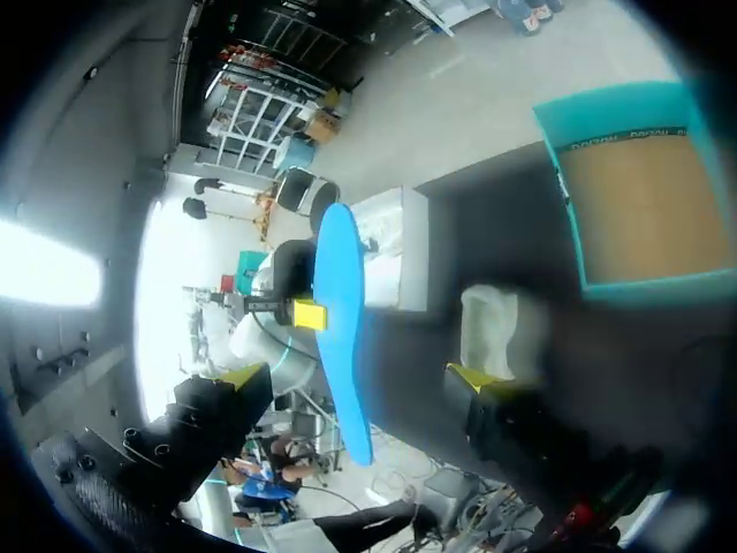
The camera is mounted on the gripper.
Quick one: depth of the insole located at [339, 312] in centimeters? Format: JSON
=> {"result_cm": 19.8}
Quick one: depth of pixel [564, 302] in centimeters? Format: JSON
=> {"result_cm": 30.9}
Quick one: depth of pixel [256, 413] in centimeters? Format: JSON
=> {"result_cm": 8.7}
